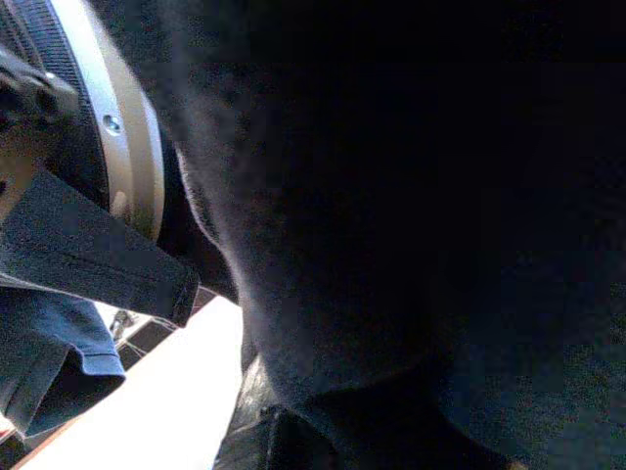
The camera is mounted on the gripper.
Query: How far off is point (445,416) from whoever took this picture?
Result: 7.2cm
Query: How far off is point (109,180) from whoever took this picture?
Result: 21.5cm
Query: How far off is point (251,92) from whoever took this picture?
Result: 6.6cm
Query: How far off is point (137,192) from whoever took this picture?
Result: 22.2cm
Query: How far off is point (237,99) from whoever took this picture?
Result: 6.6cm
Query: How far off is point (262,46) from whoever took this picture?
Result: 6.6cm
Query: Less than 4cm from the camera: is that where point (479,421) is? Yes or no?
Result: no
